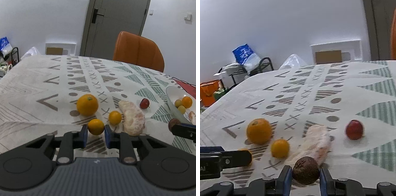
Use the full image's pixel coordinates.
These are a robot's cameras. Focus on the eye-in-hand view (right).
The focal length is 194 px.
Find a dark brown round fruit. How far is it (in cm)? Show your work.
Position in the image: (305, 170)
Edges: (306, 156), (306, 185)
Size in the image = 185 - 156 = 29 px
Physical size ≈ 2.1 cm
Depth = focal length * physical size / size in the image = 194 * 2.1 / 29 = 14.0 cm
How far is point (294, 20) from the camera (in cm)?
158.6
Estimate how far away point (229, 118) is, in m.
0.374
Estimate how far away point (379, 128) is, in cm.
24.6
